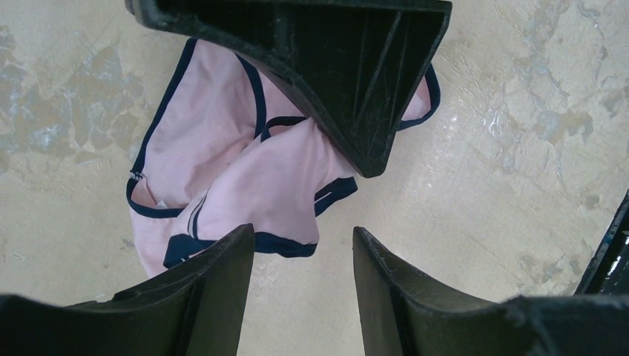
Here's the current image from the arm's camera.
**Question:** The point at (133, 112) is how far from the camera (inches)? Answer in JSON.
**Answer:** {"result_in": 10.1}

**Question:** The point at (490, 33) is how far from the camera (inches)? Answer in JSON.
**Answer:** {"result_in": 10.0}

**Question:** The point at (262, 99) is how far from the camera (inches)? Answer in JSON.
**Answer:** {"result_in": 9.9}

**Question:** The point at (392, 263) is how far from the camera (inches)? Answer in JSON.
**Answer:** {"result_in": 3.8}

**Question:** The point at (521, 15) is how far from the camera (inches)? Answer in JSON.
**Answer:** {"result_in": 9.9}

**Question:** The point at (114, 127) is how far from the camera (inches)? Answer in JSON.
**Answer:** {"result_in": 10.1}

